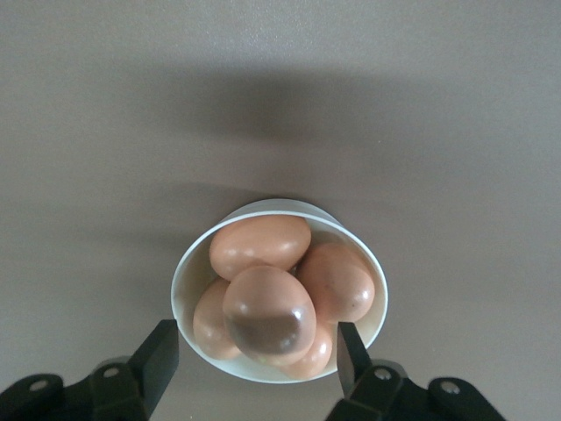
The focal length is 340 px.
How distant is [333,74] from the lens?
18.0cm

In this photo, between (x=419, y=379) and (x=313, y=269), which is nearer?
(x=313, y=269)

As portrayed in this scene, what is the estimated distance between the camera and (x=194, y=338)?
0.20 metres

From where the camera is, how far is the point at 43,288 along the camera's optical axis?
235mm

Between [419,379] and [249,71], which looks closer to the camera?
[249,71]

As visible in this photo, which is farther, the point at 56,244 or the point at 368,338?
the point at 56,244

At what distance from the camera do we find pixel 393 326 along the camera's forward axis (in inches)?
9.81

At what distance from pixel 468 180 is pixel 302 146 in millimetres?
103

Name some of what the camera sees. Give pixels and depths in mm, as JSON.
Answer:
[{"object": "top egg", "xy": [266, 314], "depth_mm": 151}]

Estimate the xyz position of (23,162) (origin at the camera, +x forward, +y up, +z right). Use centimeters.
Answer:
(19.9, 2.9, -15.4)

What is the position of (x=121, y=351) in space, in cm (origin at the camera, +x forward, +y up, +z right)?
(25.9, -10.7, -12.4)

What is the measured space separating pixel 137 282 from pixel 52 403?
138mm

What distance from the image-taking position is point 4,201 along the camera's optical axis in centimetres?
20.9

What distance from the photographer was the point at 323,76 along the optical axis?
0.590 ft

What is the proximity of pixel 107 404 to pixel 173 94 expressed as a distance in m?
0.15

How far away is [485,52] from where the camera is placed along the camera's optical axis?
175mm

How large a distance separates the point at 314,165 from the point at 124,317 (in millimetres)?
176

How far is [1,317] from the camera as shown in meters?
0.25
